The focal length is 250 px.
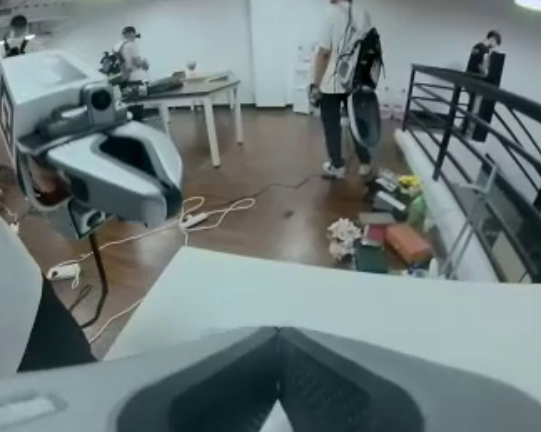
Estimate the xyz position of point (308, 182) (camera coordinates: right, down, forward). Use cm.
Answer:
(34.1, -30.2, 225.2)

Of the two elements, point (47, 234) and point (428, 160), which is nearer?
point (47, 234)

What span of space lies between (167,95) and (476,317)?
2697 mm

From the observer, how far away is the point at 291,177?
2.342 meters

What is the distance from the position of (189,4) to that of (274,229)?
15.394ft

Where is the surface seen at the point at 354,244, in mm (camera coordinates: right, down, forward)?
(485, 167, 1407)

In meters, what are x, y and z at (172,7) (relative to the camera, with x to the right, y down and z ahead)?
(-1.893, -3.907, 3.743)

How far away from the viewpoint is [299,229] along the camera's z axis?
1.753 metres

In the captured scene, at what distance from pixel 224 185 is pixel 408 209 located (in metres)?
1.553

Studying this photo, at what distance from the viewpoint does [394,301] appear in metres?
0.341

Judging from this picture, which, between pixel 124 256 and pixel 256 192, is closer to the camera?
pixel 124 256

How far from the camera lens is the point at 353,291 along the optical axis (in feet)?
1.200

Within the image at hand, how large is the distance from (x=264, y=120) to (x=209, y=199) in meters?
2.245

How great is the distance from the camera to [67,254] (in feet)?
5.140

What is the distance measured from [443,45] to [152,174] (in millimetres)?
4887

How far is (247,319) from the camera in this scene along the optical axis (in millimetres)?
341

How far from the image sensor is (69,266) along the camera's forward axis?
145.2cm

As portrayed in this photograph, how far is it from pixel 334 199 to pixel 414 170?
1022 millimetres

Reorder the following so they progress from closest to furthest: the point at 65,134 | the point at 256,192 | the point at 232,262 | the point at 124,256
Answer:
1. the point at 65,134
2. the point at 232,262
3. the point at 124,256
4. the point at 256,192

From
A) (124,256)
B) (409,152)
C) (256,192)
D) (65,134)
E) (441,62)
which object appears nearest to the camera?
(65,134)

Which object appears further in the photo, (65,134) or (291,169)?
(291,169)

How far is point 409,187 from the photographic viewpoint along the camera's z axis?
6.200 ft

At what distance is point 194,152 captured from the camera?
2.905 meters
